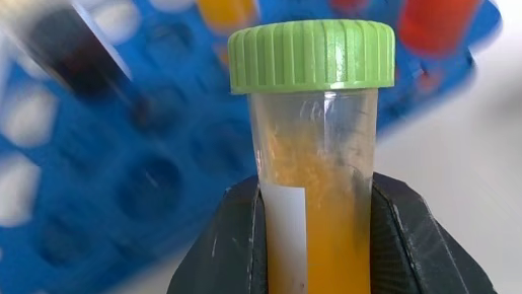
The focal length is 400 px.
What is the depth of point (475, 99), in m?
0.216
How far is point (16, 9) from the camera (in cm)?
13.2
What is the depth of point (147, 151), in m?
0.174
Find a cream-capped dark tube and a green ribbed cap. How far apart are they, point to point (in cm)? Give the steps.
Cream-capped dark tube: at (310, 76), depth ≈ 7.3 cm
Green ribbed cap: at (308, 54), depth ≈ 7.2 cm
Difference in the image plane ≈ 0.4 cm
Depth difference = 7.3 - 7.2 = 0.1 cm
Total distance = √(difference in the image plane² + depth difference²) = √(0.4² + 0.1²) = 0.4 cm
